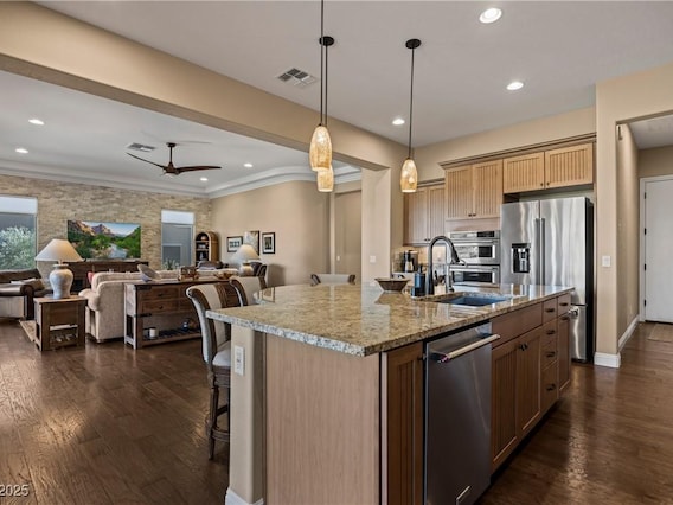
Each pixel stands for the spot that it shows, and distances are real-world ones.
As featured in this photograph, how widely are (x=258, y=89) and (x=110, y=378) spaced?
3.34 m

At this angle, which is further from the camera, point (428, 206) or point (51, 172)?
point (51, 172)

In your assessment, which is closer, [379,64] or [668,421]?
[668,421]

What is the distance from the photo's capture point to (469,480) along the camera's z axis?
1.58 metres

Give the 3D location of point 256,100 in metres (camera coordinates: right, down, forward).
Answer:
(-0.88, -1.69, 4.00)

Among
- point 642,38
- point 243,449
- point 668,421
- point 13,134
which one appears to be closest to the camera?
point 243,449

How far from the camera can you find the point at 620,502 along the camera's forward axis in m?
1.73

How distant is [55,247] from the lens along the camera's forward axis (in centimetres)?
496

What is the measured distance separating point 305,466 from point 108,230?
9633 mm

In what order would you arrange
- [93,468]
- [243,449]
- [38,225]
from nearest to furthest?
[243,449]
[93,468]
[38,225]

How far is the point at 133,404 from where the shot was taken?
289cm

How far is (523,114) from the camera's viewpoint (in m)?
4.69

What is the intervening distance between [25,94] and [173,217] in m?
6.14

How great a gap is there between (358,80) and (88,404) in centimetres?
387

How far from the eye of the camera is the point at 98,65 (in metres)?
2.92

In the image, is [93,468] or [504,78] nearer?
[93,468]

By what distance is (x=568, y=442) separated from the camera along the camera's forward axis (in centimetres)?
228

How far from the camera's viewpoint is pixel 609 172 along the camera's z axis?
12.4 feet

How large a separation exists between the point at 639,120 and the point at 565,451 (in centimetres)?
351

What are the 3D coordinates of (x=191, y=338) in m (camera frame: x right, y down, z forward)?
(-2.08, 1.23, 5.20)

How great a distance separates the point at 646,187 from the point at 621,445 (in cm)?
562

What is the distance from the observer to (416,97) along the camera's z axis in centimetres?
424

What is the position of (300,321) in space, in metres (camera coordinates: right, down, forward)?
(-0.15, 0.29, 1.49)
